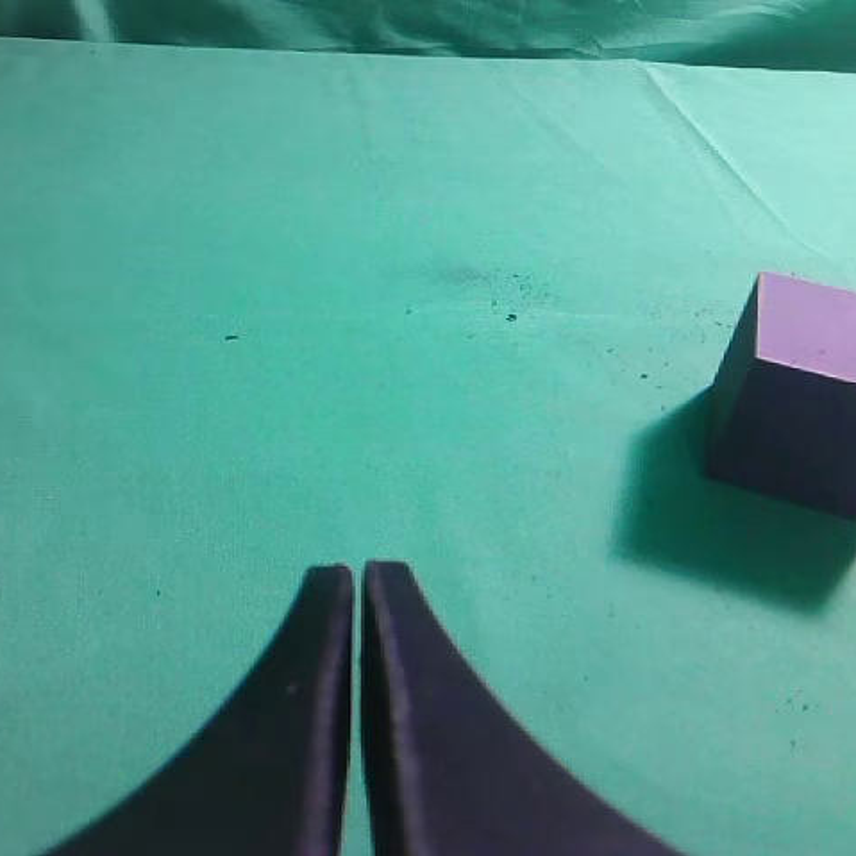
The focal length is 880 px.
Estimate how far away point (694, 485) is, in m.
0.336
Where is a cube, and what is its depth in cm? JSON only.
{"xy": [815, 395], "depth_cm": 30.1}
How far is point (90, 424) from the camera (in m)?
0.349
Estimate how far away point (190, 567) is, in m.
0.295
